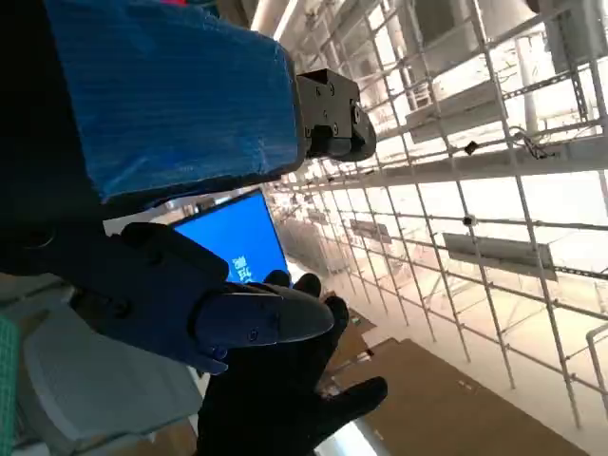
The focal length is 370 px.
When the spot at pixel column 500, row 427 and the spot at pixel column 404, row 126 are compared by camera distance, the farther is the spot at pixel column 404, row 126.
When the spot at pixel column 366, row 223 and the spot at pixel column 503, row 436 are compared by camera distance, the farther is the spot at pixel column 366, row 223.
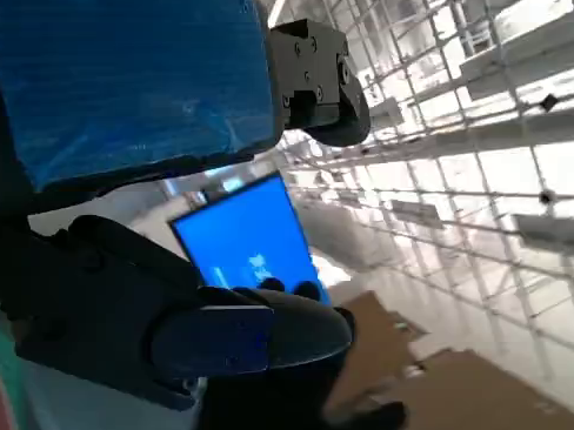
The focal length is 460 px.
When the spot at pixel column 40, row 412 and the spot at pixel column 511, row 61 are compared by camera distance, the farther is the spot at pixel column 511, row 61.
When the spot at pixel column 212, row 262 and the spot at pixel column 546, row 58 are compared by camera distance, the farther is the spot at pixel column 546, row 58.
